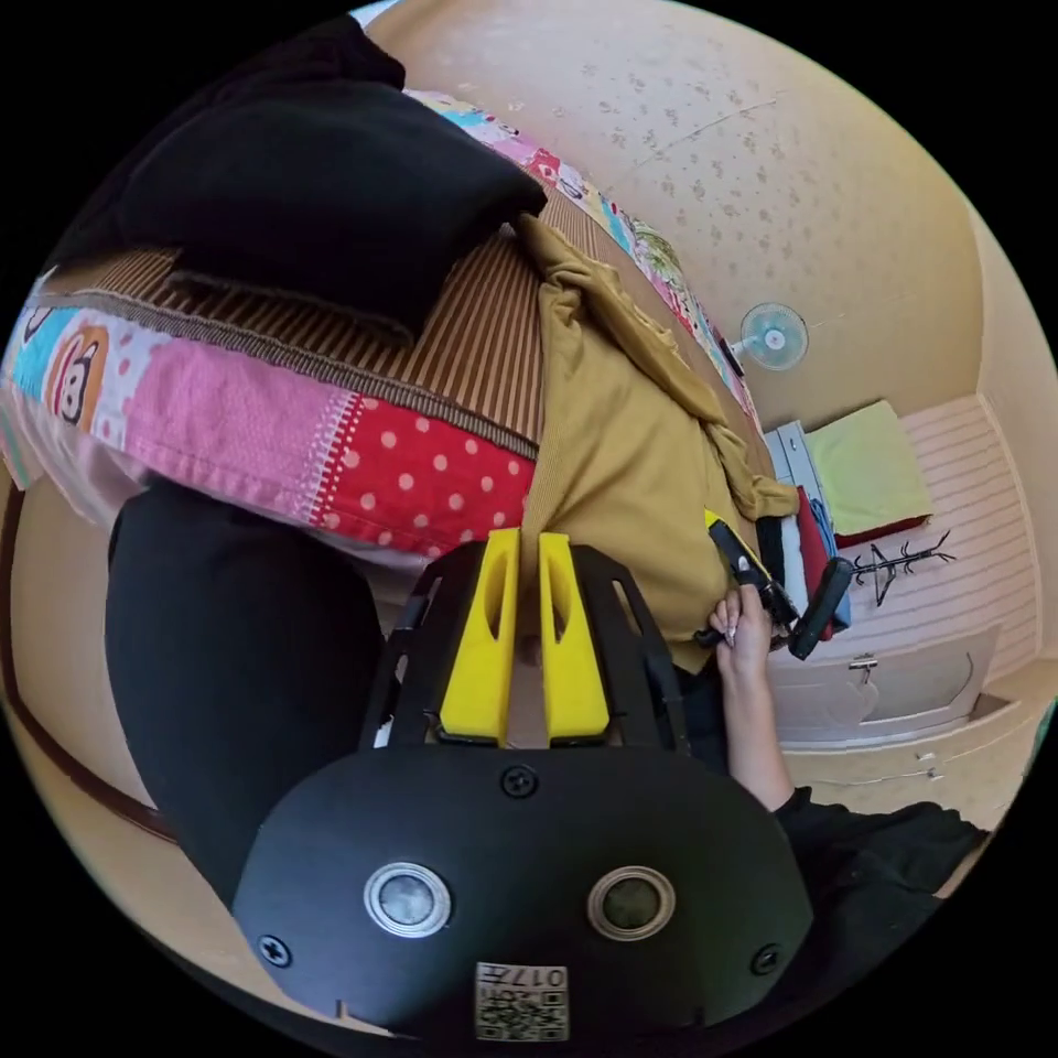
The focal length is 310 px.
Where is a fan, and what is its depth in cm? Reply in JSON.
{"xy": [773, 336], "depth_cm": 116.9}
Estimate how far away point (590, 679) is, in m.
0.070
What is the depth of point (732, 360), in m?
1.369
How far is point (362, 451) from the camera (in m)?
0.151
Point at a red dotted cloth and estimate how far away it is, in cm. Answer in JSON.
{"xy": [402, 479], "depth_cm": 16.7}
